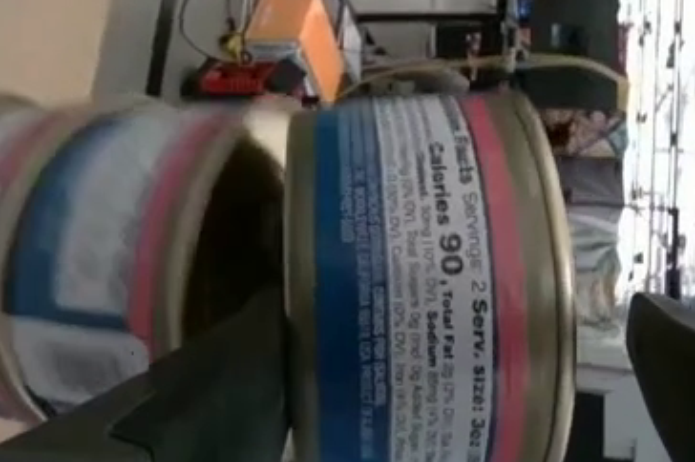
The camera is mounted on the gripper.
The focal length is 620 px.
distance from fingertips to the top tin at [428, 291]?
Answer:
That's about 2.1 cm.
